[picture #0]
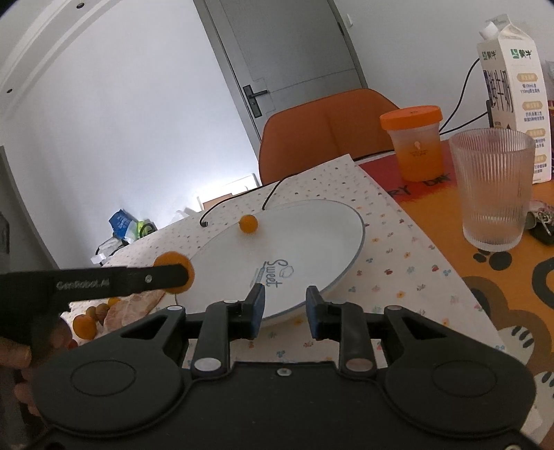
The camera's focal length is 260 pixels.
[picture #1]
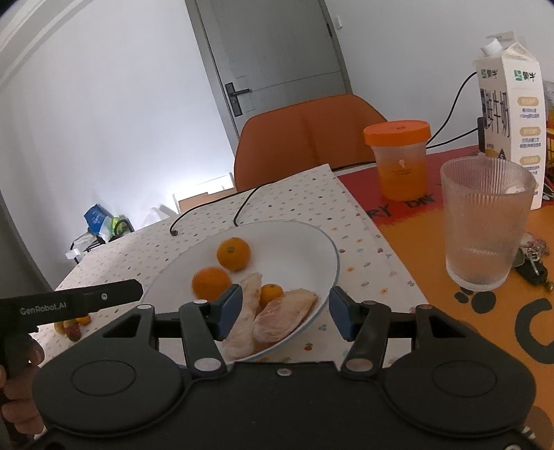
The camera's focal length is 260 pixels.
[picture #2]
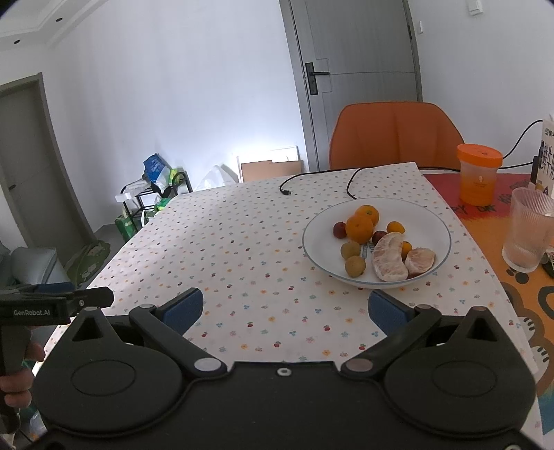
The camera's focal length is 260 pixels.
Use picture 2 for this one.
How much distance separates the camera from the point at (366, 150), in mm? 763
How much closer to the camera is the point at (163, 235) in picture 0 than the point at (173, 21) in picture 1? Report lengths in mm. 610
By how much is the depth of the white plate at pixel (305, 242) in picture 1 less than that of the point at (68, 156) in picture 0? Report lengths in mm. 1340
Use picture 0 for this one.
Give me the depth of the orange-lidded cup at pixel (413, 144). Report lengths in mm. 327
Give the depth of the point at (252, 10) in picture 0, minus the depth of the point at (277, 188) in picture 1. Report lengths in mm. 741
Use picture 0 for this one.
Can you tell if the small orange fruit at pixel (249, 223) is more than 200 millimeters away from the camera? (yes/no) yes
